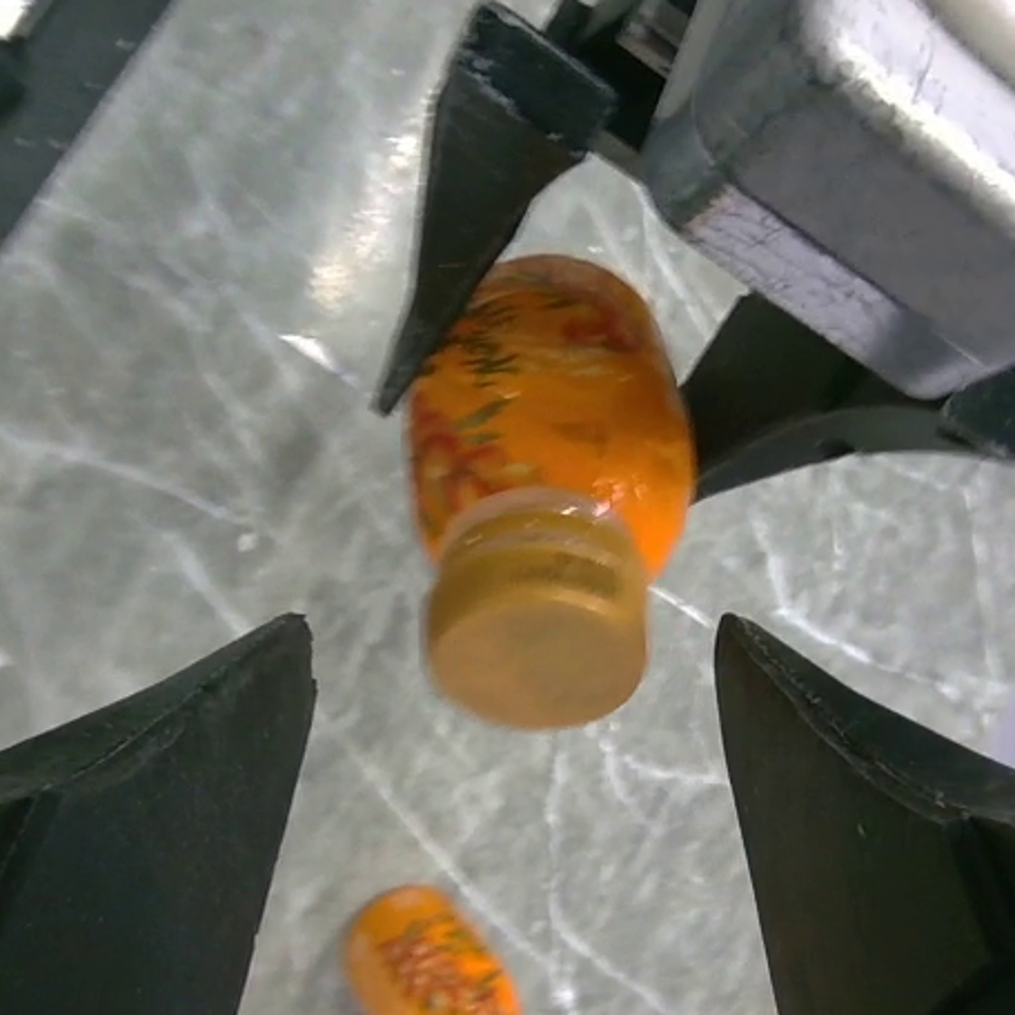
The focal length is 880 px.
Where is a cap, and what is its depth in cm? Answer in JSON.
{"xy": [537, 635], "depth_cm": 14.5}
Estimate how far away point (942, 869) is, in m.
0.06
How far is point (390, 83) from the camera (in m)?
0.38
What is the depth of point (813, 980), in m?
0.10
